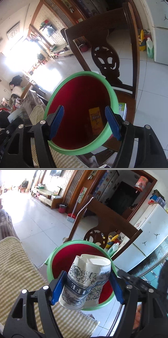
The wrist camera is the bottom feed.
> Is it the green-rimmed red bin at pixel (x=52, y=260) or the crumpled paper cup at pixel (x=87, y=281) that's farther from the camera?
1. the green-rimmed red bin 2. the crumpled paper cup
1.
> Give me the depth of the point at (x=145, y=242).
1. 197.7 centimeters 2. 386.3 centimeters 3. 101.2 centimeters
3.
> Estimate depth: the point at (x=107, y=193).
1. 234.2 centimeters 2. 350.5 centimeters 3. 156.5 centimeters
1.
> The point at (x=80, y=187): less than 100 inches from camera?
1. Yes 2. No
1.
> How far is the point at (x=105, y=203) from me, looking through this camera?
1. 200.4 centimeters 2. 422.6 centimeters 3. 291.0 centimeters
3.
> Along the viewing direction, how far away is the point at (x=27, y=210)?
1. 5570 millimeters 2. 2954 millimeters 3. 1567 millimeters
3.
